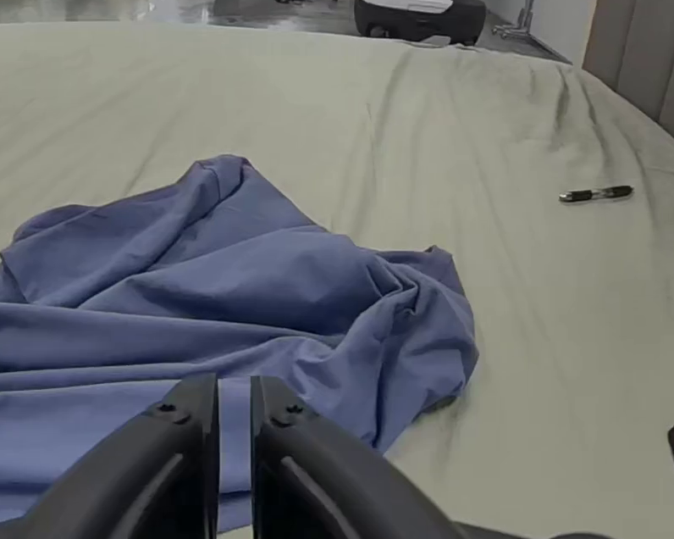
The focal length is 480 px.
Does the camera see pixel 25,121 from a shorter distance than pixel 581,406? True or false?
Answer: False.
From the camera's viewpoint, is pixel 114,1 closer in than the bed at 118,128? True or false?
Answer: False.
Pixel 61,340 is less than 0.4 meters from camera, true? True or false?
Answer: True.
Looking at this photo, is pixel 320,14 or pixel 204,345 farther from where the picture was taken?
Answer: Pixel 320,14.
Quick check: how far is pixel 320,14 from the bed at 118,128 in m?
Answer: About 2.87 meters.
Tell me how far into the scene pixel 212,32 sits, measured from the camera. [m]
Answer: About 0.87 meters.
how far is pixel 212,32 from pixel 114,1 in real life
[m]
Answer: About 2.93 meters.
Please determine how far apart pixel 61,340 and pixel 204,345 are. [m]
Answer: About 0.09 meters.
